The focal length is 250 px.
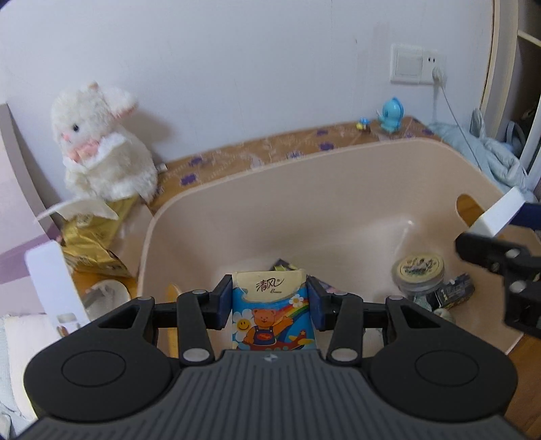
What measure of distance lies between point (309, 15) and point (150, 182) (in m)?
0.396

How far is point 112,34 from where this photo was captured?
0.260m

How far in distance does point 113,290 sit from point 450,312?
0.400 metres

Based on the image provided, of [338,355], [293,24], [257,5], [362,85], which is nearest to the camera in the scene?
[338,355]

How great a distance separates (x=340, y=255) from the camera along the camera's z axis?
0.899ft

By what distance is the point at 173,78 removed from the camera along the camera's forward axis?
35.5 cm

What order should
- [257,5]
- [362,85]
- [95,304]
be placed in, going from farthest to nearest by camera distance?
1. [362,85]
2. [257,5]
3. [95,304]

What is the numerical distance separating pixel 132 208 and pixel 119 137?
112 mm

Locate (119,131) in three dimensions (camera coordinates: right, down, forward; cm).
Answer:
(-23.4, -13.8, 31.9)

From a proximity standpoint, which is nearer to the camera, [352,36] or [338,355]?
[338,355]

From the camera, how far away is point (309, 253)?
0.279m

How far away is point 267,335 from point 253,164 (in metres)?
0.339

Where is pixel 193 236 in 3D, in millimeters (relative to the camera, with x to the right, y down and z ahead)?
(-71, 14, 222)

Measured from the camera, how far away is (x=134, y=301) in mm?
88

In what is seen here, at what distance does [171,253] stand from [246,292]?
0.299ft

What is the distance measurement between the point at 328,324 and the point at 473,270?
0.701 ft

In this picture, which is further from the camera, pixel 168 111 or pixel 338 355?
pixel 168 111

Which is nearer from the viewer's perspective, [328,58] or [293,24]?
[293,24]

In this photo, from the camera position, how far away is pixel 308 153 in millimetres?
426

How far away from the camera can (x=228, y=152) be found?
45.7 cm

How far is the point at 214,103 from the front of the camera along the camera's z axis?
410 millimetres

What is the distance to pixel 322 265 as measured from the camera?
0.883ft

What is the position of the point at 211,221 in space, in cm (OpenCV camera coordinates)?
(-5.4, 0.1, 22.3)
